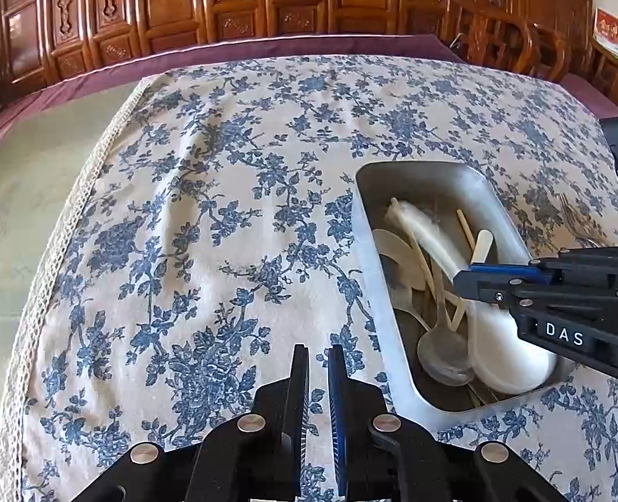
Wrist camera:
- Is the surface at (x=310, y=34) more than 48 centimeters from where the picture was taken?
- Yes.
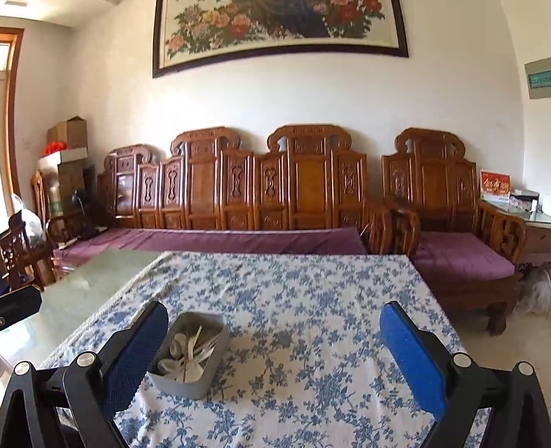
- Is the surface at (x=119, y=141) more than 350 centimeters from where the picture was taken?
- No.
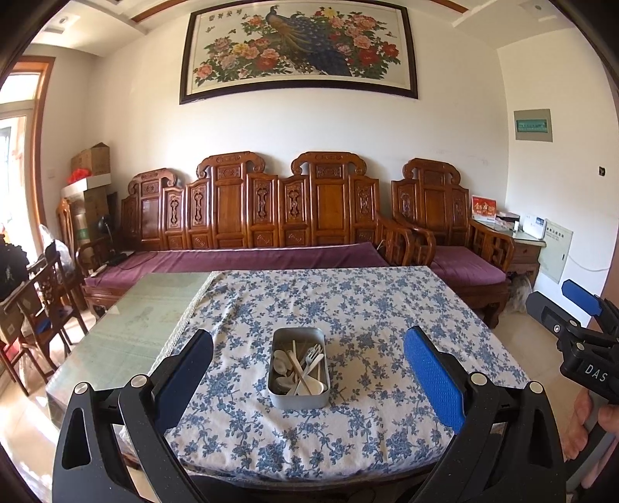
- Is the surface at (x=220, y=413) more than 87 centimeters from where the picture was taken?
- No.
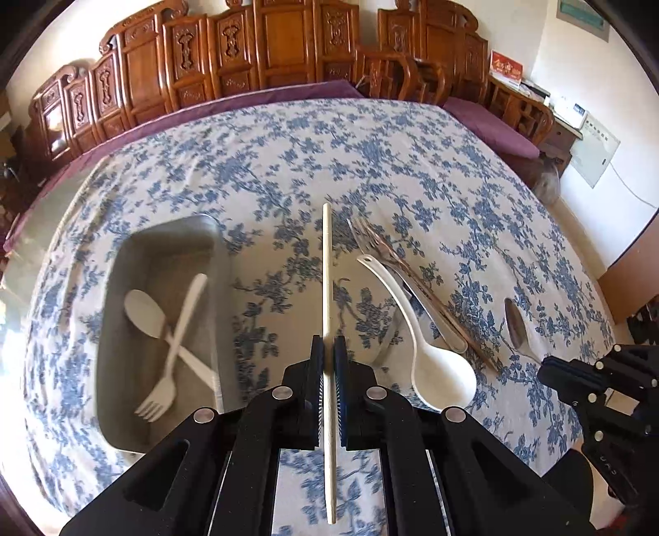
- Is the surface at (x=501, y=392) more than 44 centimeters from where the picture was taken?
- No.
